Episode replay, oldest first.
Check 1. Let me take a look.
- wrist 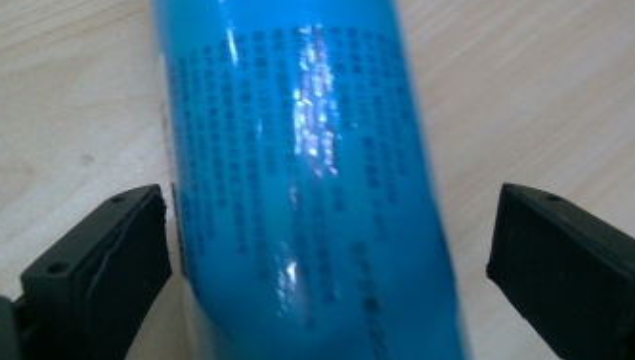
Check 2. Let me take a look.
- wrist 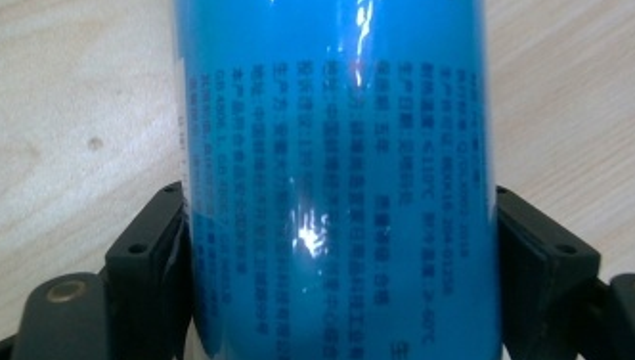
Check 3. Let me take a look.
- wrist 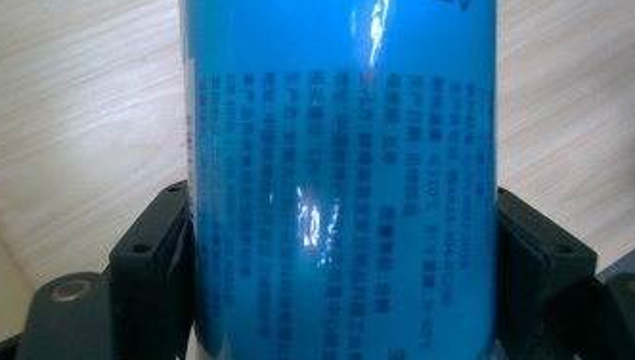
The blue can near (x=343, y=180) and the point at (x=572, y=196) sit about 336 mm from each other.
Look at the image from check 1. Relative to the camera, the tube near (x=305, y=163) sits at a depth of 69 mm.
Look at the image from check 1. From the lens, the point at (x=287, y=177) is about 68 mm away.
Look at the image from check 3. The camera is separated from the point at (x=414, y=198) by 66 mm.
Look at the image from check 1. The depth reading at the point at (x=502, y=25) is 162 mm.
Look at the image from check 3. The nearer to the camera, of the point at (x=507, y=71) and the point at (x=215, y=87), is the point at (x=215, y=87).
